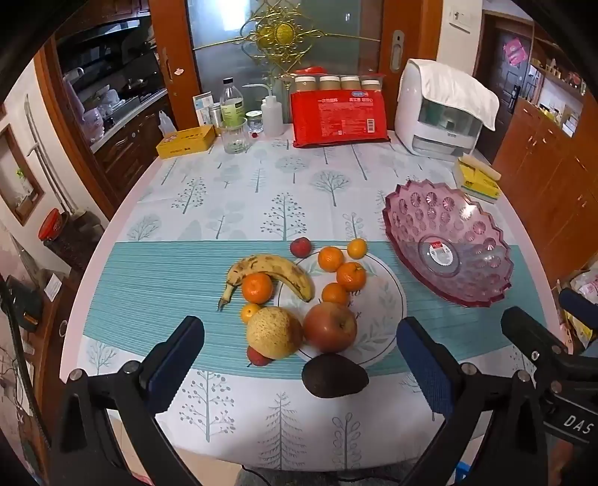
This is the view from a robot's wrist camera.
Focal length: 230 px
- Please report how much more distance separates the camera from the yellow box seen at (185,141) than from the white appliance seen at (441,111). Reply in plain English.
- About 13.3 centimeters further away.
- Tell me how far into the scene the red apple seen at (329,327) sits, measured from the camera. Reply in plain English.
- 25.6 centimeters, roughly.
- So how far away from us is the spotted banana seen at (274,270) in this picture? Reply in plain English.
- It's about 33.9 centimeters away.
